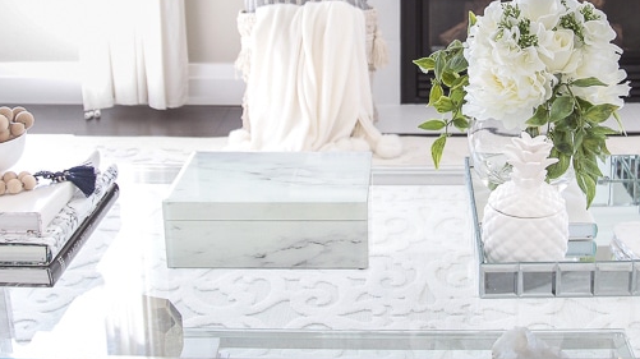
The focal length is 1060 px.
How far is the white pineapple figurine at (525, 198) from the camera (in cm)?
180.0
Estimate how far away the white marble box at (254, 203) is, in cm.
190.1
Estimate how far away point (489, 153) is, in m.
1.946
